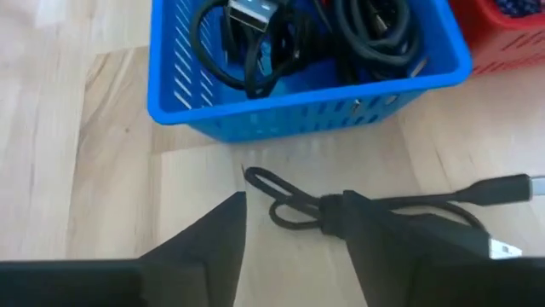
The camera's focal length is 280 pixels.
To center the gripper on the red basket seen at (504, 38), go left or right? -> right
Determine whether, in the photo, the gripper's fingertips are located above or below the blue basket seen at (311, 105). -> below
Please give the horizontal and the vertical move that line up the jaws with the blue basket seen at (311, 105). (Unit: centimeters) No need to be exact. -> right: 0 cm / up: 4 cm
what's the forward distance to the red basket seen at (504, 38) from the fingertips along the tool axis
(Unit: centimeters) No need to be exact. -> approx. 2 cm
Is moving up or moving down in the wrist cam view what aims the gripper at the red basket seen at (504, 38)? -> up
